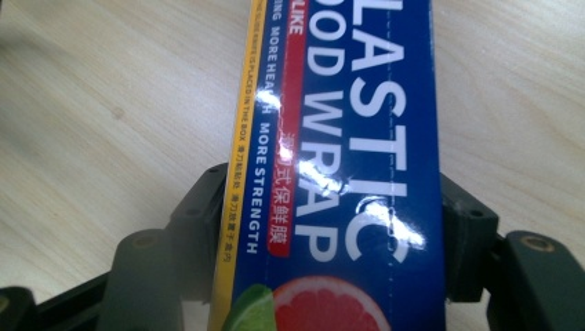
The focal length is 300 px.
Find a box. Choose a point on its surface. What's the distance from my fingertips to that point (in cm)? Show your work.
Where the fingertips would meet: pixel (315, 182), depth ≈ 11.2 cm
Box: pixel (330, 250), depth ≈ 5.6 cm
Forward = object depth - fingertip depth = 5.6 - 11.2 = -5.6 cm
Right of the fingertips ≈ -0.2 cm
Down from the fingertips ≈ 0.9 cm
Straight-line distance = √(forward² + right² + down²) = √((-5.6)² + (-0.2)² + 0.9²) = 5.7 cm
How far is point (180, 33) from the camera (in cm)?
14.6
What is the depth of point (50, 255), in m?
0.123
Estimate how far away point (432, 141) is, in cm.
6.1
